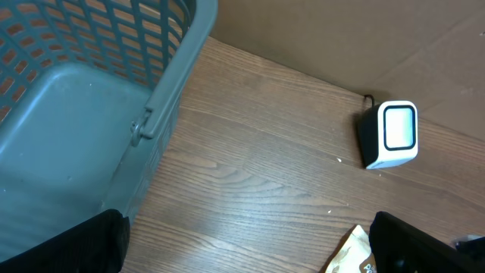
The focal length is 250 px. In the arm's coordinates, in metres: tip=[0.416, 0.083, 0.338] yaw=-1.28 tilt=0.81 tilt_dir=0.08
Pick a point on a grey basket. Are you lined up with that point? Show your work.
Grey basket: at (98, 56)
Spot straight below the gripper: (198, 221)
Gap right in the picture ≈ -0.180 m
Gap up in the picture ≈ 0.249 m
Picture right, in the arm's axes = (cos(yaw), sin(yaw)) = (cos(-1.28), sin(-1.28)) = (0.287, -0.958)
Picture up, in the arm's axes = (-sin(yaw), cos(yaw)) = (0.958, 0.287)
Move = gap right × picture right + gap up × picture up = -0.180 × (0.287, -0.958) + 0.249 × (0.958, 0.287) = (0.187, 0.244) m
Goal = tip + move = (0.416, 0.083) + (0.187, 0.244) = (0.603, 0.327) m
Length of the move = √(0.187² + 0.244²) = 0.307 m
Lined up (within 0.02 m)? 0.307 ≥ 0.02, so no
